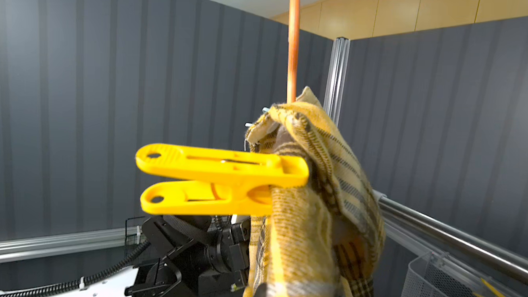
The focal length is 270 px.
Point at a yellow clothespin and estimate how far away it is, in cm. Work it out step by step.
Pixel: (228, 177)
Endpoints: (221, 214), (222, 150)
Size in pixels = √((222 − 221)² + (214 − 150)²) = 64 px
Physical size ≈ 2.1 cm
Depth = focal length × physical size / size in pixels = 270 × 2.1 / 64 = 8.9 cm
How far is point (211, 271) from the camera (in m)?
0.353
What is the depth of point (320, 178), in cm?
9.7
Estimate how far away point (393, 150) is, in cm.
72.3
